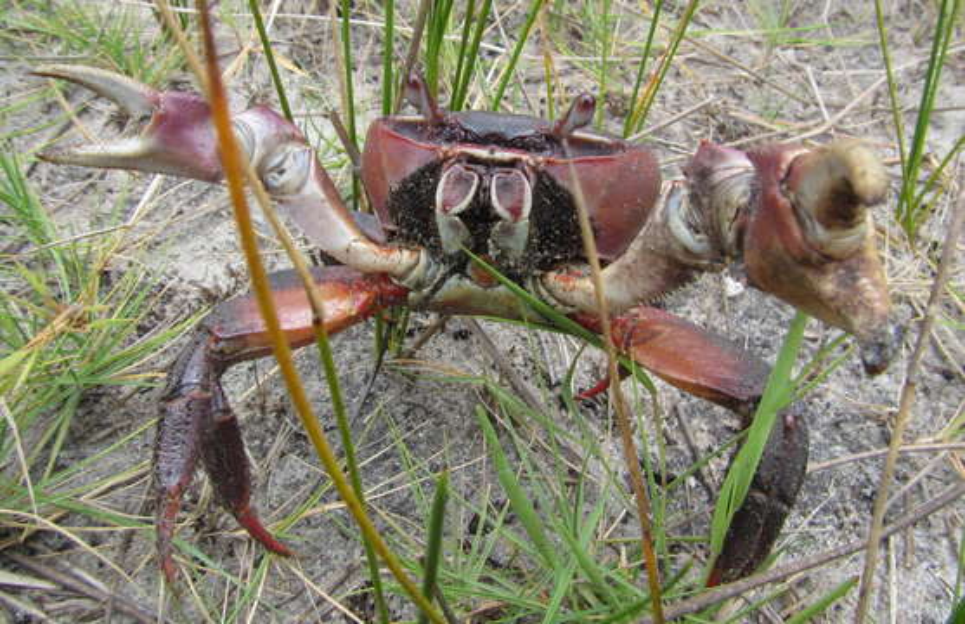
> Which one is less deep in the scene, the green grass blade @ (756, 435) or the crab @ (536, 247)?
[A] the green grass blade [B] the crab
[A]
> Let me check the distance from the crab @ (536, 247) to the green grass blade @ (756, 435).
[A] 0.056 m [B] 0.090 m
[B]
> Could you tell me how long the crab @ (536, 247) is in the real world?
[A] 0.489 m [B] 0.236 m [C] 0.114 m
[B]
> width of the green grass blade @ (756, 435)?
0.005 m
